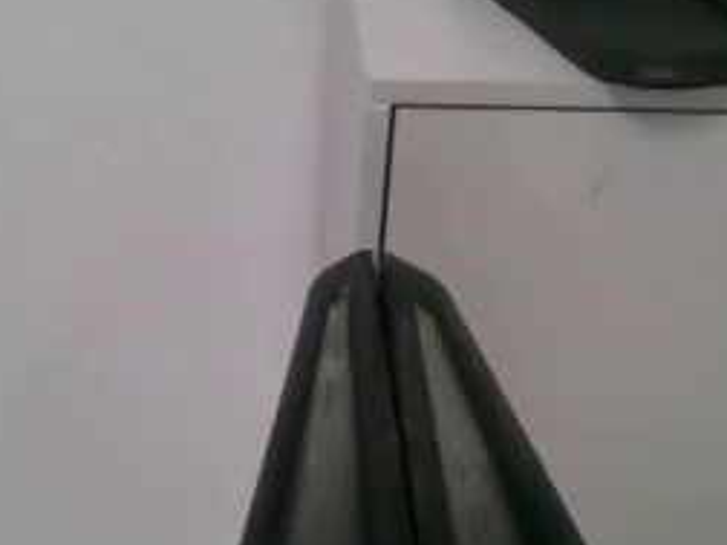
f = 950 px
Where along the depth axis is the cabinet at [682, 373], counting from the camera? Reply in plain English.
It's roughly 19.4 inches from the lens.

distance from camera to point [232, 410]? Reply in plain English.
The depth is 34.4 inches.

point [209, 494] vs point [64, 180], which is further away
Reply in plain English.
Point [209, 494] is deeper.

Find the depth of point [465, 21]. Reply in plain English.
Maybe 17.1 inches.

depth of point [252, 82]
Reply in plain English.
Close to 27.8 inches.

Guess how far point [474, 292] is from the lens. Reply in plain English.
Looks like 17.6 inches.

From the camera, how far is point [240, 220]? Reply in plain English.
Around 30.2 inches.

